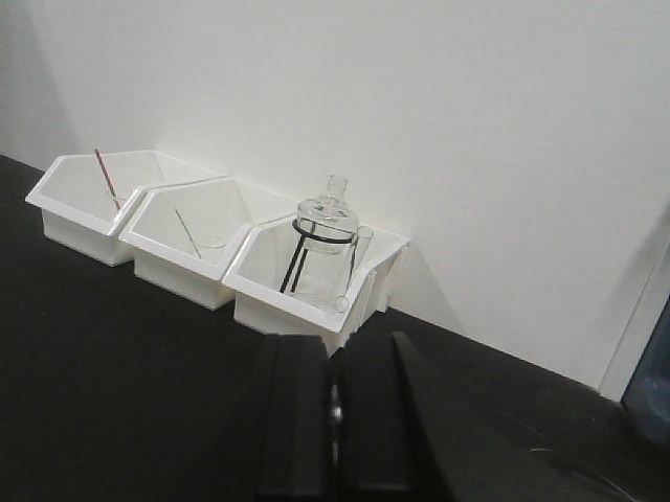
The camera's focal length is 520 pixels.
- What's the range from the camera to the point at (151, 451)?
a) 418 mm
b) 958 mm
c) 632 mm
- a
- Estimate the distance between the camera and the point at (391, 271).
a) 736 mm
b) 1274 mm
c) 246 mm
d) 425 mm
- a
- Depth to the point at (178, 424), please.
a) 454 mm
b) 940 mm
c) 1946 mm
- a
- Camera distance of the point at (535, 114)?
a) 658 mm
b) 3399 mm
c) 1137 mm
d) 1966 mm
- a
